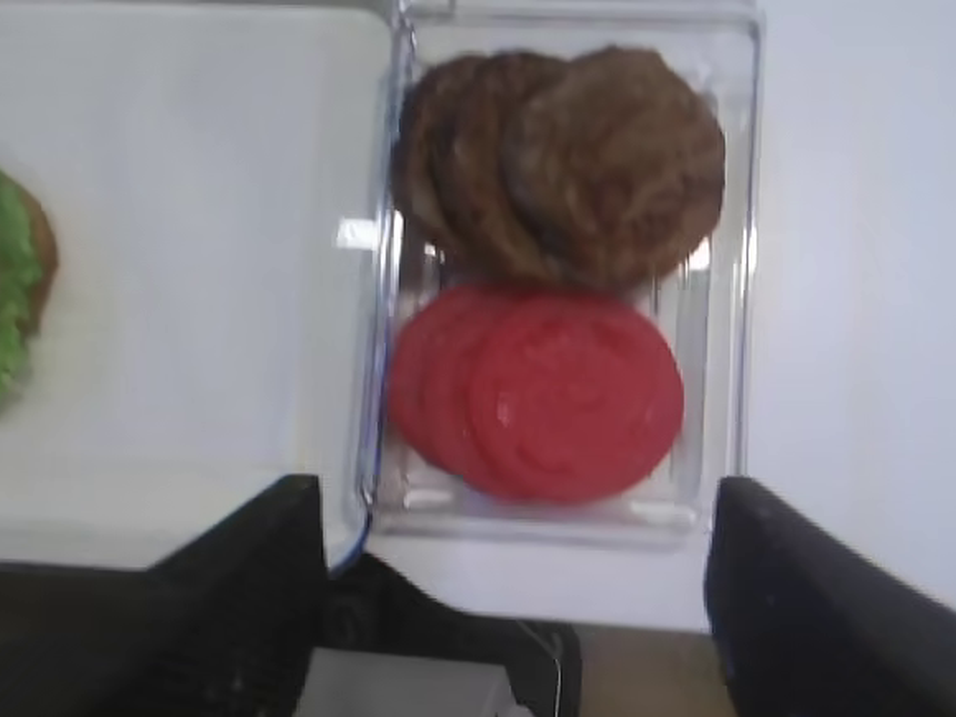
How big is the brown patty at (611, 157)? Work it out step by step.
True size ~ 8.0 cm
Opposite edges: (552, 86), (691, 251)
Apparent size = sqrt((691 - 552)**2 + (251 - 86)**2) = 216 px
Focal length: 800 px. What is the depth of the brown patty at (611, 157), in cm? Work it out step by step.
Depth = focal length * true size / apparent size = 800 * 8.0 / 216 = 29.6 cm
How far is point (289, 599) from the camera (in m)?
0.105
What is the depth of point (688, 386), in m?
0.320
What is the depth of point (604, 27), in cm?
33.7
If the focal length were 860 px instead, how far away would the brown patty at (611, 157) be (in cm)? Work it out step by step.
Depth = focal length * true size / apparent size = 860 * 8.0 / 216 = 31.9 cm
